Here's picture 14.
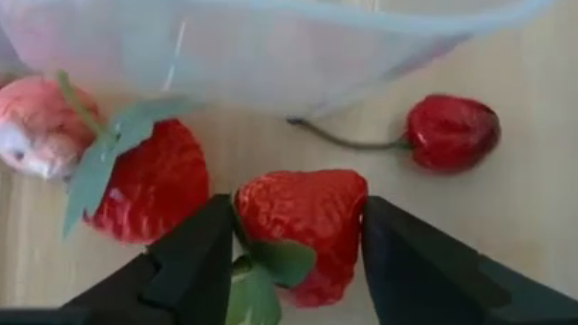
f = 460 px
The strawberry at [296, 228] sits 10 centimetres from the camera.
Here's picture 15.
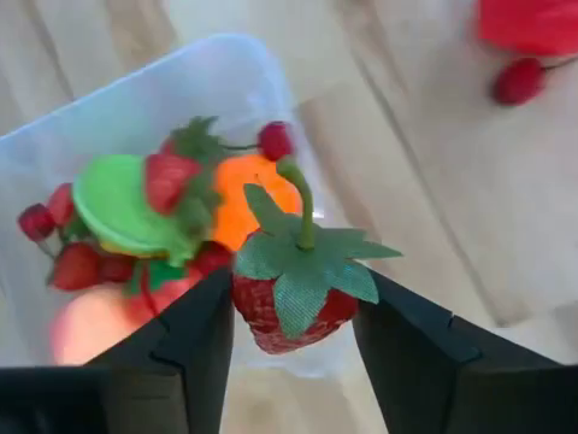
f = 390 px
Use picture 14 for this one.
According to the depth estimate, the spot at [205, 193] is 10 centimetres from the camera.
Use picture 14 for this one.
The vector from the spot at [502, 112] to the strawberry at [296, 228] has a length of 7 centimetres.
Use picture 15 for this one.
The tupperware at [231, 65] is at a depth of 24 centimetres.
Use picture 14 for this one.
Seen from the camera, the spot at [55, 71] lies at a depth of 12 centimetres.
